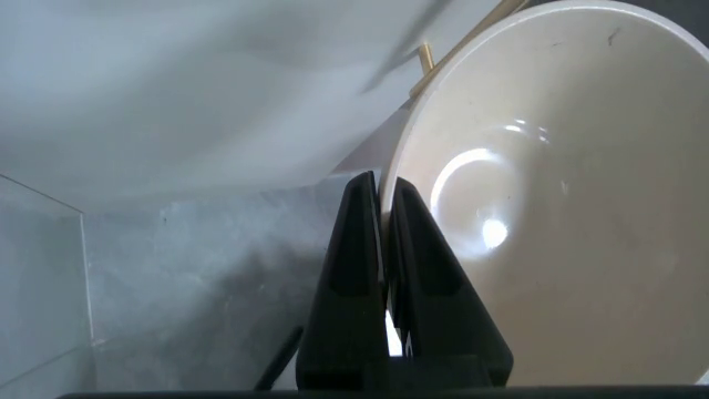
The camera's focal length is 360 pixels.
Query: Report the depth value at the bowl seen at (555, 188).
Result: That's 17.2 cm.
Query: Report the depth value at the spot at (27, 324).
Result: That's 43.5 cm.
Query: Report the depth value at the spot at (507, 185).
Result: That's 17.5 cm.
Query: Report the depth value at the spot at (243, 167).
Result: That's 46.2 cm.
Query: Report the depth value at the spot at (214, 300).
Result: That's 70.7 cm.
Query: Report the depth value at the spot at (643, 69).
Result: That's 13.3 cm.
